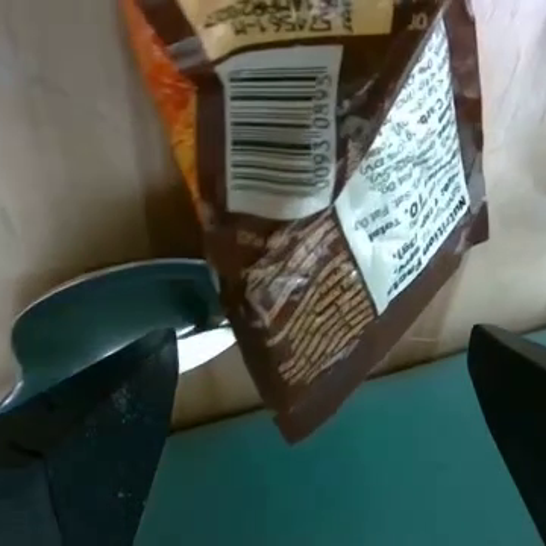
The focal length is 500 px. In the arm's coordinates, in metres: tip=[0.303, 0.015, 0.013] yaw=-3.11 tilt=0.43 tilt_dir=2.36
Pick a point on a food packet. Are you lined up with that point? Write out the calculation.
Food packet: pixel (269, 106)
Going straight down, the gripper lands at: (337, 352)
Error right in the picture ≈ -0.014 m
Error up in the picture ≈ 0.055 m
Picture right, in the arm's axes = (cos(yaw), sin(yaw)) = (cos(-3.11), sin(-3.11)) = (-1.000, -0.032)
Picture up, in the arm's axes = (-sin(yaw), cos(yaw)) = (0.032, -1.000)
Move = error right * picture right + error up * picture up = -0.014 * (-1.000, -0.032) + 0.055 * (0.032, -1.000) = (0.016, -0.055) m
Target = tip + move = (0.303, 0.015) + (0.016, -0.055) = (0.319, -0.040) m
Distance to move = sqrt(0.016^2 + (-0.055)^2) = 0.057 m
Lined up (within 0.02 m)? 0.057 >= 0.02, so no
